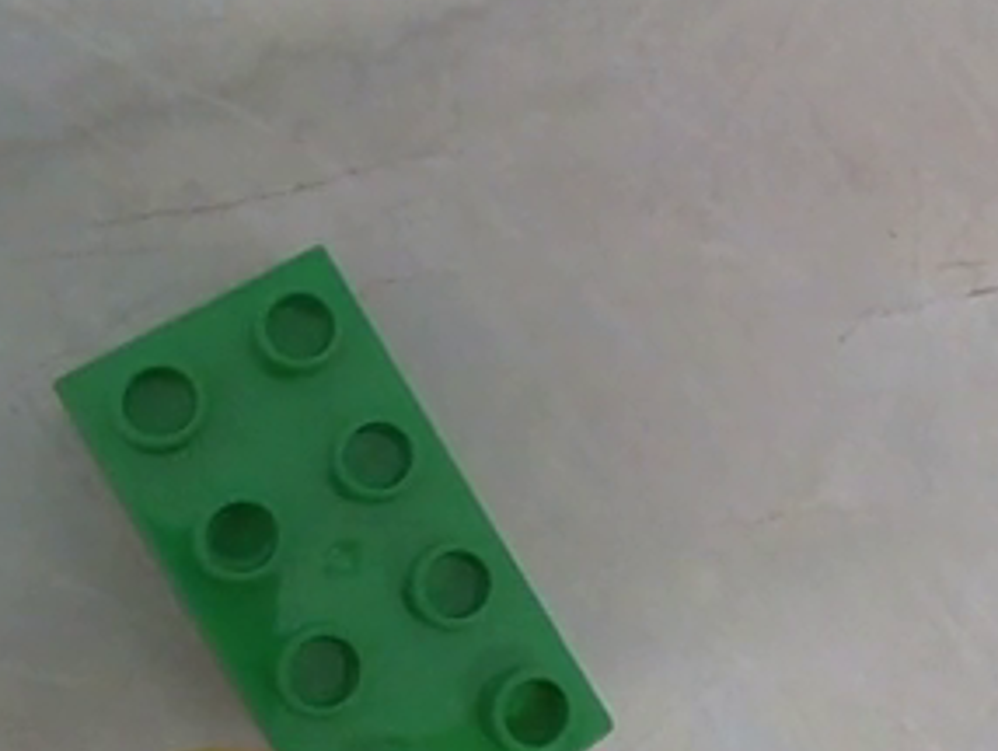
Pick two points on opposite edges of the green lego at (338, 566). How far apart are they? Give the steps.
Actual size: about 3.0 cm
Endpoints: (213, 644), (466, 488)
Size in the image = sqrt((466 - 213)^2 + (644 - 488)^2) = 297 px
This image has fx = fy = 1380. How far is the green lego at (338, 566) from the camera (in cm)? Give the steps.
Depth = focal length * actual size / size in the image = 1380 * 3.0 / 297 = 13.9 cm
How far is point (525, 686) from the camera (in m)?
0.148
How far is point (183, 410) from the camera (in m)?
0.141
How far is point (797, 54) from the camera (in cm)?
20.3
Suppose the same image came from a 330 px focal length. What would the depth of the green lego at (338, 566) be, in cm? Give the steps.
Depth = focal length * actual size / size in the image = 330 * 3.0 / 297 = 3.3 cm
